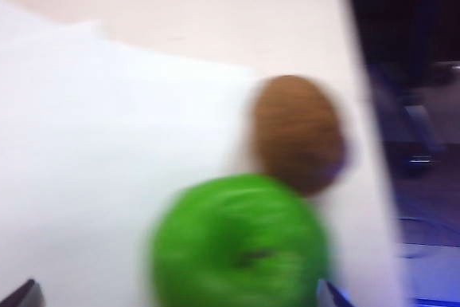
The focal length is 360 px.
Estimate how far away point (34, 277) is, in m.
0.19
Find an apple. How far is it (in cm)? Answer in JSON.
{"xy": [239, 247], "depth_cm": 13.4}
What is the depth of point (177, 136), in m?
0.23
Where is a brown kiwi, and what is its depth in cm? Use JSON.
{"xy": [298, 139], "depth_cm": 16.7}
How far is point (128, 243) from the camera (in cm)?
20.0
